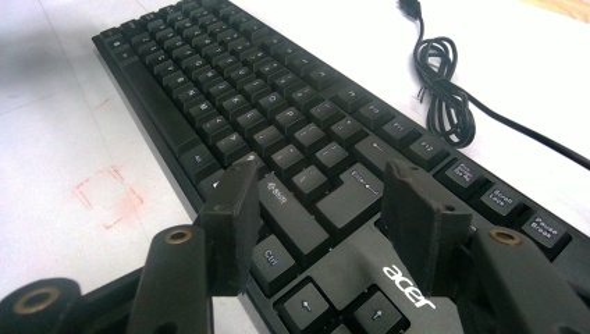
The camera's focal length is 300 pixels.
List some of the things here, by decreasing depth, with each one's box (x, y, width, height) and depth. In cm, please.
1. black keyboard: [93, 0, 497, 333]; 20.7 cm
2. black usb cable: [398, 0, 192, 170]; 19.1 cm

